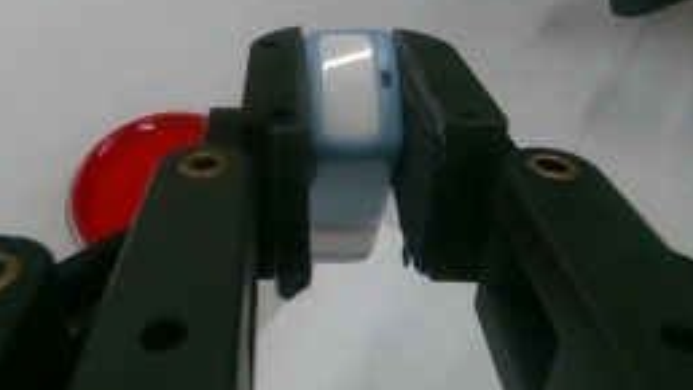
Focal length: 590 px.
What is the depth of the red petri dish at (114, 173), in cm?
24.3
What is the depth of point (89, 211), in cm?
22.0
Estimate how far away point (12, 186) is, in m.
0.241
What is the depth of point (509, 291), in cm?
7.9
